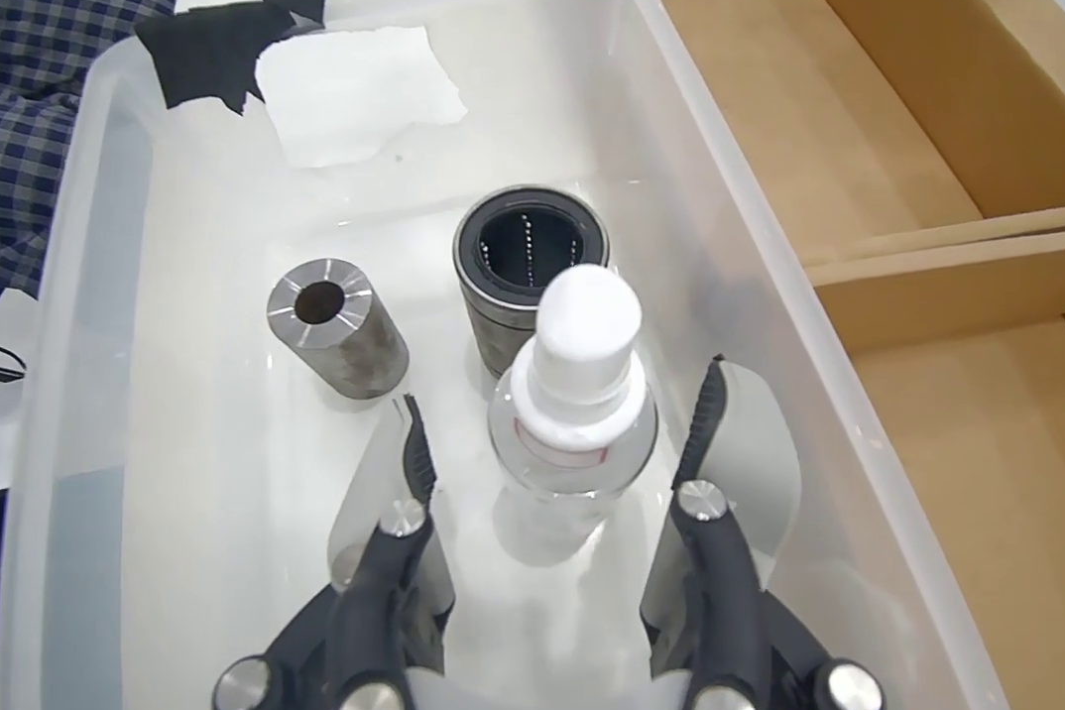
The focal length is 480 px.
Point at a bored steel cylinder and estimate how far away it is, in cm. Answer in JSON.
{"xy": [338, 331], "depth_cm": 16.6}
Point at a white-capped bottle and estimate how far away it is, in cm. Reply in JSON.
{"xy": [576, 427], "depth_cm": 9.0}
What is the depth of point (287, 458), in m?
0.200
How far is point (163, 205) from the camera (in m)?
0.171
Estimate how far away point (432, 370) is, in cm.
21.7
